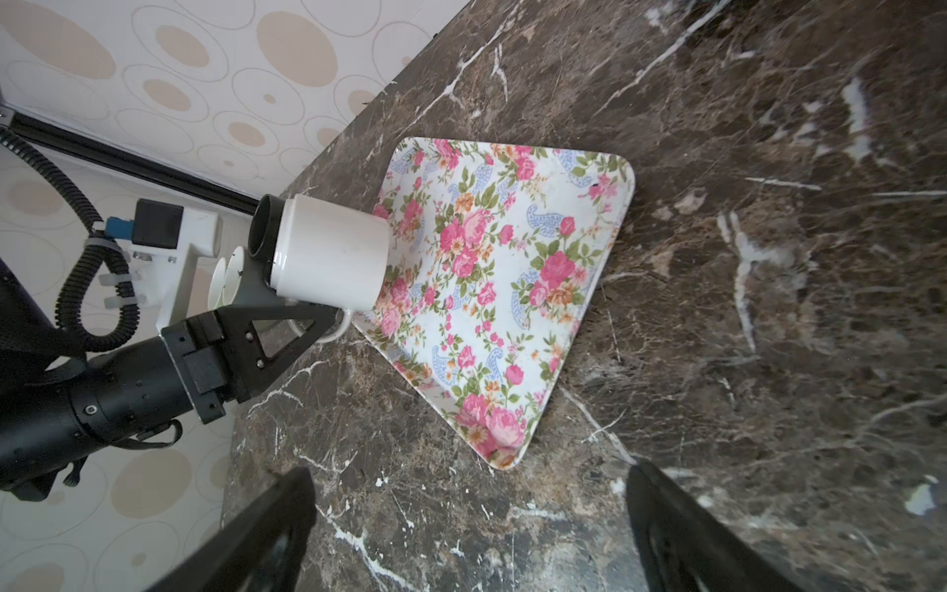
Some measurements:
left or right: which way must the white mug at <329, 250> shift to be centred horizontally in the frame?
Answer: right
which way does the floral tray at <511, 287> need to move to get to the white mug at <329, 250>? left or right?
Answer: left
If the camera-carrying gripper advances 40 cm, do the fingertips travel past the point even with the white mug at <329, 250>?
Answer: Yep
